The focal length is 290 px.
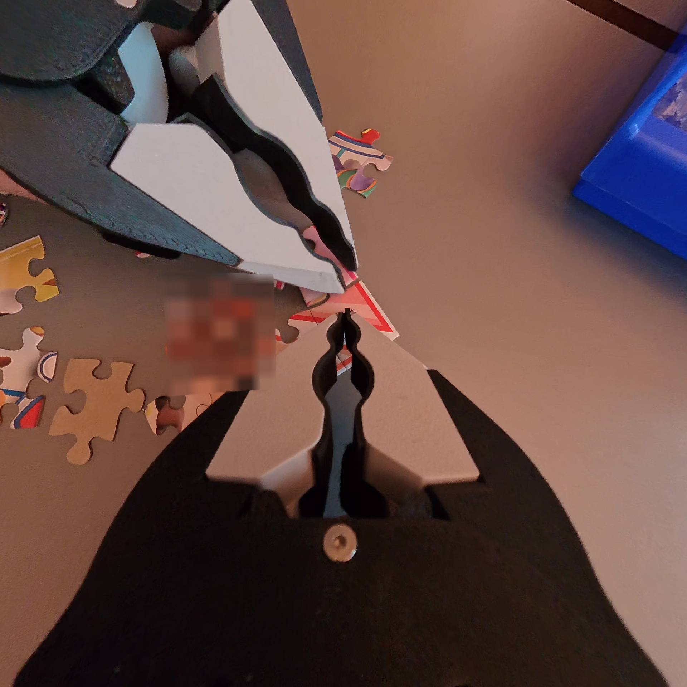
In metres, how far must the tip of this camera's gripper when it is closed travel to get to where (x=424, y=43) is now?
0.20

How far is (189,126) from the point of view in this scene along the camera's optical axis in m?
0.08

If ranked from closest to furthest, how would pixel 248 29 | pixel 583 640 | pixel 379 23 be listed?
pixel 583 640, pixel 248 29, pixel 379 23

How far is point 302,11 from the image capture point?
20.1cm

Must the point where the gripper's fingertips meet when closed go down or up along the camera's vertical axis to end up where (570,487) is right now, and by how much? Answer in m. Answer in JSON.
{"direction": "down", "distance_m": 0.084}

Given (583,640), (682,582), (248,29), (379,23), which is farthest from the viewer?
(379,23)

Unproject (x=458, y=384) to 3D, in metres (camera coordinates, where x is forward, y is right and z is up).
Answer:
(0.149, 0.059, -0.021)

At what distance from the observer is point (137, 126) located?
0.07 m

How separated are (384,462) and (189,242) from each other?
84mm

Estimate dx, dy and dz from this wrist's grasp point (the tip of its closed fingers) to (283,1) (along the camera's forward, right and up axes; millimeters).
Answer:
(-63, -19, 91)

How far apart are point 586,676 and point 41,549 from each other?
0.666 ft

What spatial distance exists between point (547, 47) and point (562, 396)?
0.23m

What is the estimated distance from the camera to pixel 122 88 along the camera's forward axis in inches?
2.72

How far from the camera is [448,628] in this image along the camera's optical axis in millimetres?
41

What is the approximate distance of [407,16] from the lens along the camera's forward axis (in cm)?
20.0

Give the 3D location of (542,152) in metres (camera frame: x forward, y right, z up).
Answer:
(0.177, 0.122, 0.117)

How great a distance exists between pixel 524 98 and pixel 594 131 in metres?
0.05

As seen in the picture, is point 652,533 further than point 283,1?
Yes

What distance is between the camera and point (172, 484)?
0.202 feet

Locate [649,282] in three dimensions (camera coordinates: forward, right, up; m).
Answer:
(0.159, 0.169, 0.034)

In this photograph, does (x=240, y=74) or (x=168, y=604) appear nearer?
(x=168, y=604)

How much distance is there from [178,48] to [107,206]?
59 mm

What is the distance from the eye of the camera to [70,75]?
2.38 inches

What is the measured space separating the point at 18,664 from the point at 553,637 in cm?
21.3

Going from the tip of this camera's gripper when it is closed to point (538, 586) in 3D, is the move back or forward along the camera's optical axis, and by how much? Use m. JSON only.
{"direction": "back", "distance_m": 0.108}

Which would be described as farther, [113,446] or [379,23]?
[379,23]

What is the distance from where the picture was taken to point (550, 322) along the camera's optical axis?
0.15 meters
